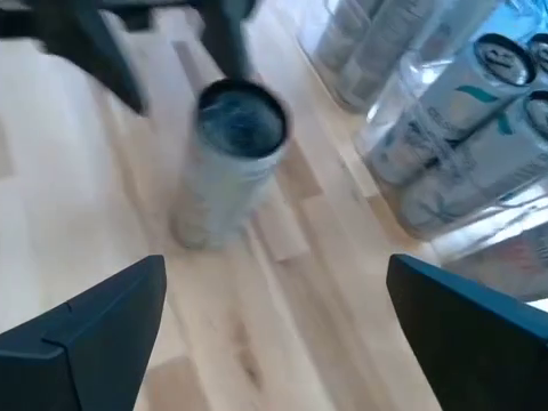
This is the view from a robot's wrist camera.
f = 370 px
How far is the spot at (243,333) from where the picture was taken, in m? Number only.
0.305
What depth would a depth sensor at the camera report for the can at (222,160), in m? Number only.
0.207
I'm wondering how far the can at (222,160) is from the spot at (9,50). (Unit: m) Number only.
0.307
Estimate the distance between the camera and the spot at (507,105). (Unit: m) Number only.
0.297
Depth estimate for the spot at (460,117), please. (Unit: m) Number only.
0.313
Is the spot at (399,89) farther from the camera than the spot at (514,297), or is it the other way around?
spot at (399,89)
Please report the distance between the lens and the spot at (190,383). (Unit: m) Number only.
0.278
How far away from the viewer does the spot at (9,50) sit, in m? Number only.
0.353
